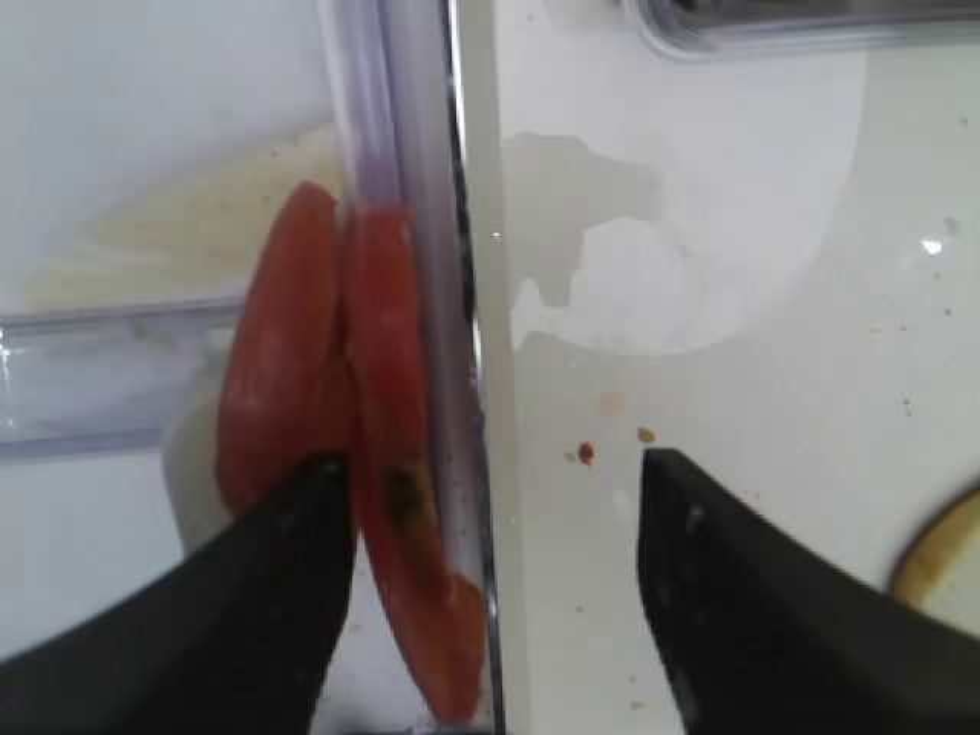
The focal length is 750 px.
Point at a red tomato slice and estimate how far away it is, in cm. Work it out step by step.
Location: (287, 398)
Edge pixels: (233, 345), (341, 352)
Apparent size = √((341 − 233)² + (352 − 345)²) = 108 px
Actual size ≈ 1.7 cm
Depth = focal length × actual size / apparent size = 750 × 1.7 / 108 = 11.8 cm
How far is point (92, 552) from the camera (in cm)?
18.8
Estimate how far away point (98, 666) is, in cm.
6.2
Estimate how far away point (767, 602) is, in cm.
7.4
